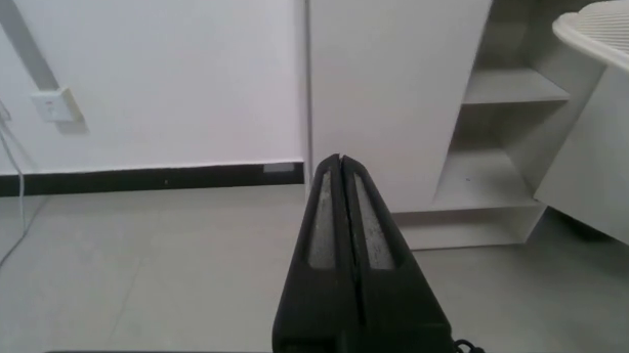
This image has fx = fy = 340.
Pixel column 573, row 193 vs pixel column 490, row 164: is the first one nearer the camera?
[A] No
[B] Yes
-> [B]
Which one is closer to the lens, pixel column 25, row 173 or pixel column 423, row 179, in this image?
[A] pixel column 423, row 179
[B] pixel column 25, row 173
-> [A]
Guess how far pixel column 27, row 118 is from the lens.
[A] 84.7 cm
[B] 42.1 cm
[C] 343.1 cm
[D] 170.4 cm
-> [A]
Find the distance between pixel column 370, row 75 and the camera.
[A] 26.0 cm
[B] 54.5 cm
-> [B]
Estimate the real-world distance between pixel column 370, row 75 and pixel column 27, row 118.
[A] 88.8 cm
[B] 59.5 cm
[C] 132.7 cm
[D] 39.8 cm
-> [A]
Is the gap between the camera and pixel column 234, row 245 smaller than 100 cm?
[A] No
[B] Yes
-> [B]
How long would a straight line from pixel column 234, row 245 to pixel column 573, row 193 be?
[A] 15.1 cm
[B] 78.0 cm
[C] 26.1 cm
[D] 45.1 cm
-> [B]
